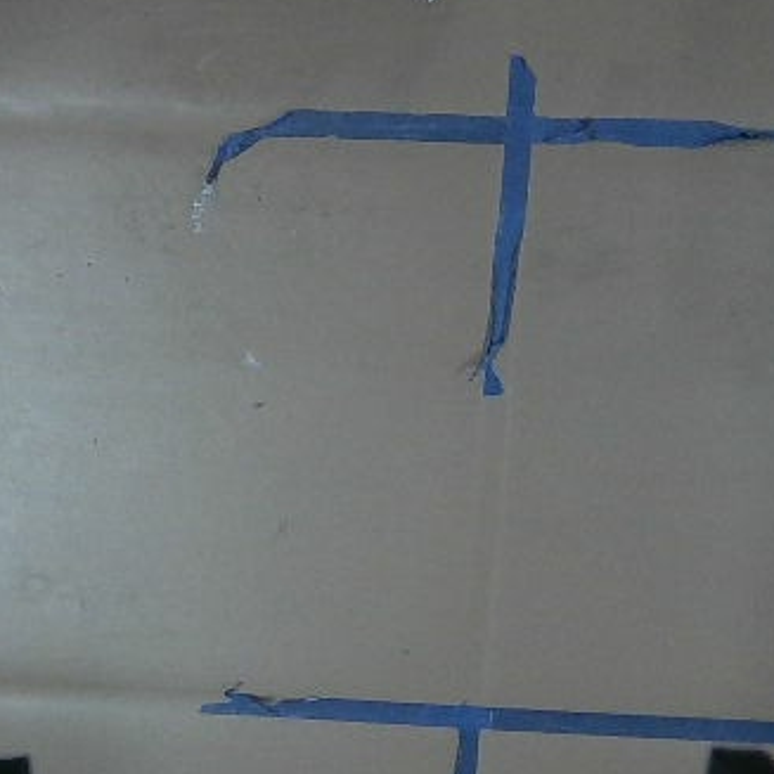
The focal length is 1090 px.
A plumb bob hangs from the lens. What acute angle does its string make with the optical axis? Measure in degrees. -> 13
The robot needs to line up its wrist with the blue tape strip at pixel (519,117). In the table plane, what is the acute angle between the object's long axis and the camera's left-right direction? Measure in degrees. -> 86
